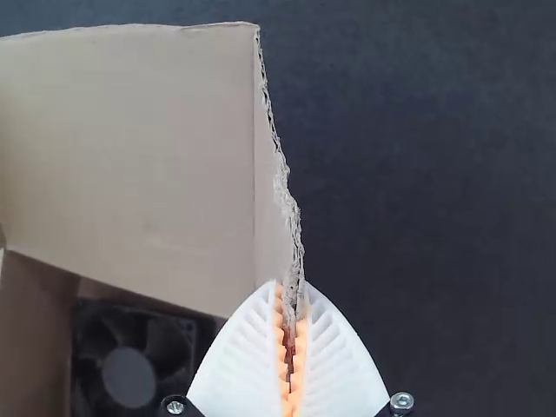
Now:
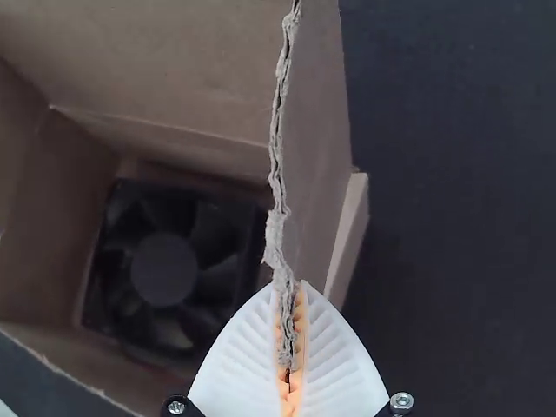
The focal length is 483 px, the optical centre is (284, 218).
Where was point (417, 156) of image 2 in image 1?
[346, 264]
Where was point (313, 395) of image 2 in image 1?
moved
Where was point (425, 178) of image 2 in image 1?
[354, 284]
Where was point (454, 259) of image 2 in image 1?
[386, 356]
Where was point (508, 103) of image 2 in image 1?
[436, 202]
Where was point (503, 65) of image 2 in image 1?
[431, 163]
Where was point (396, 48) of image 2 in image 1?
[324, 159]
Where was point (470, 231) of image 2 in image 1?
[400, 329]
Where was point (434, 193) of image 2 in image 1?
[364, 297]
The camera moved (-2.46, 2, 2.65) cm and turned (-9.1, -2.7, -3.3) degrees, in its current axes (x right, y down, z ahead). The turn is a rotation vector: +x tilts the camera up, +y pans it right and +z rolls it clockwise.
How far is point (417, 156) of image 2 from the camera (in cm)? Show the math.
Match in image 1: (346, 264)
Lens distortion: too large to triangulate
Estimated depth ≈ 26.2 cm
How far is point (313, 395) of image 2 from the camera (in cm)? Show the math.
Match in image 1: it moved, so can't triangulate
Estimated depth ≈ 11.0 cm
